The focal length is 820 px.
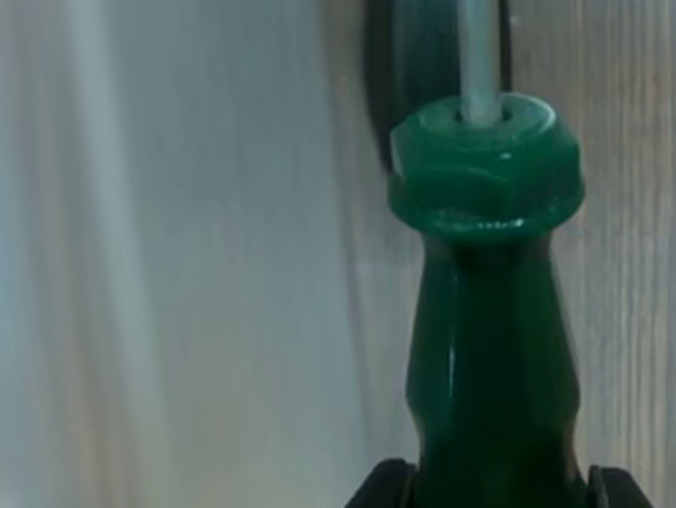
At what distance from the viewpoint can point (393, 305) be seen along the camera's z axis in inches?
6.10

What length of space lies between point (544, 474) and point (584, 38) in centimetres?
8.9

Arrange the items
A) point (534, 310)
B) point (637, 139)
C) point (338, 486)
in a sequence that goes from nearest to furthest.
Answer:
1. point (534, 310)
2. point (637, 139)
3. point (338, 486)

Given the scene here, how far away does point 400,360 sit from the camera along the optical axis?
158mm

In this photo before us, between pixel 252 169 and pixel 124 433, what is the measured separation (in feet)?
0.187

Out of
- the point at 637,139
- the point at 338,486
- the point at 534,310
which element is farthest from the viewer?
the point at 338,486

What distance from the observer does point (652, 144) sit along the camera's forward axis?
0.142m

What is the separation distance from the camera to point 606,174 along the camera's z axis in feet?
0.474

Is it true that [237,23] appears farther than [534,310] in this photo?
Yes

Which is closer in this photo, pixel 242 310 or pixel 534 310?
pixel 534 310

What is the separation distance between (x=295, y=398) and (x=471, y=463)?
0.088m

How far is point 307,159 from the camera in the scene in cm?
14.9

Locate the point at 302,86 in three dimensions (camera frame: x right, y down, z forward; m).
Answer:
(-0.006, -0.030, 0.146)

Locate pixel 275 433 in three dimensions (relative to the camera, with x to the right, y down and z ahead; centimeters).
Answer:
(-1.1, 3.4, 16.4)

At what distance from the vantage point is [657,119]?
14.1 centimetres

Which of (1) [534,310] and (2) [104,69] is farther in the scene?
(2) [104,69]

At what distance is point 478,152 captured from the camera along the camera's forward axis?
7.2cm

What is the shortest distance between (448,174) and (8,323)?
0.377ft

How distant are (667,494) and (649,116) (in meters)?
0.078

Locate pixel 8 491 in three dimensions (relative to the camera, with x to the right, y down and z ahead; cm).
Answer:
(-6.1, 4.5, 17.2)

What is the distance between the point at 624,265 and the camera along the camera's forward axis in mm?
149

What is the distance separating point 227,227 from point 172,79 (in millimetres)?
28

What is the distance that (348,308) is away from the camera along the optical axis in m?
0.156
